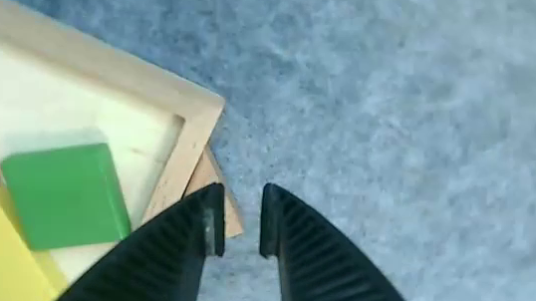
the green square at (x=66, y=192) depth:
152 mm.
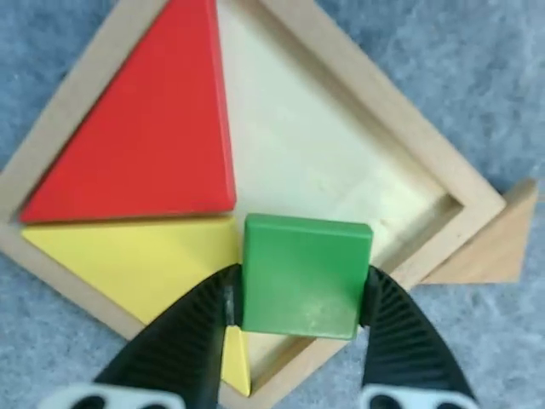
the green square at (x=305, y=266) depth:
108 mm.
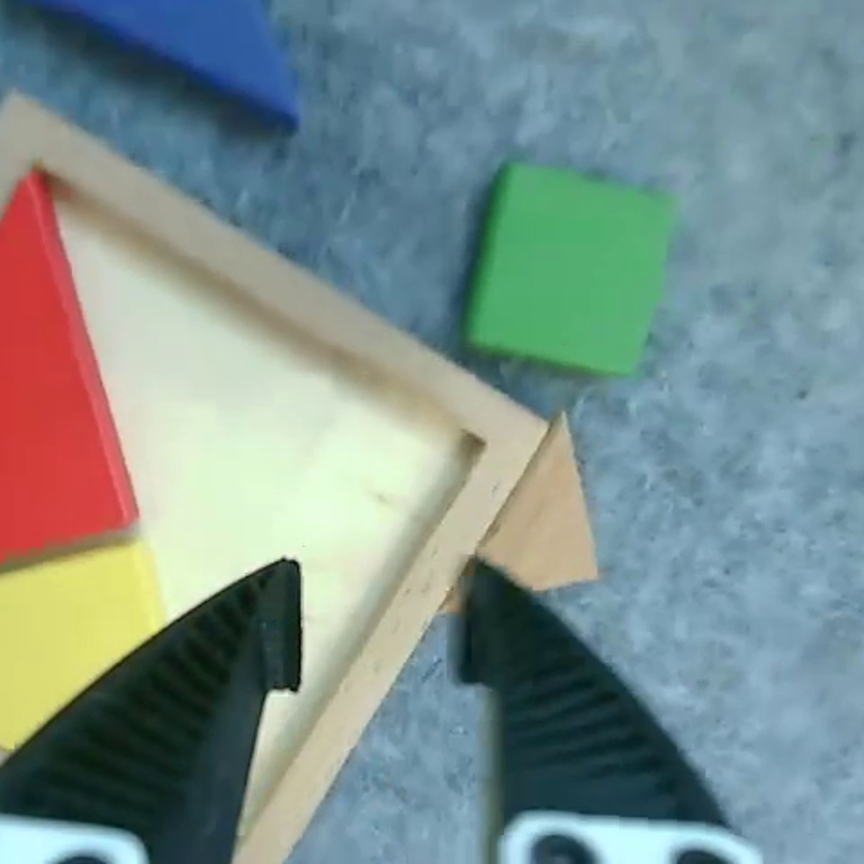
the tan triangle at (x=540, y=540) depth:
165 mm.
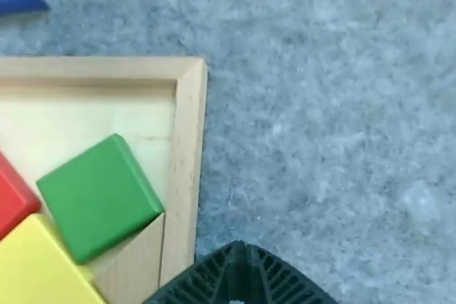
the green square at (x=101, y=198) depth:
133 mm.
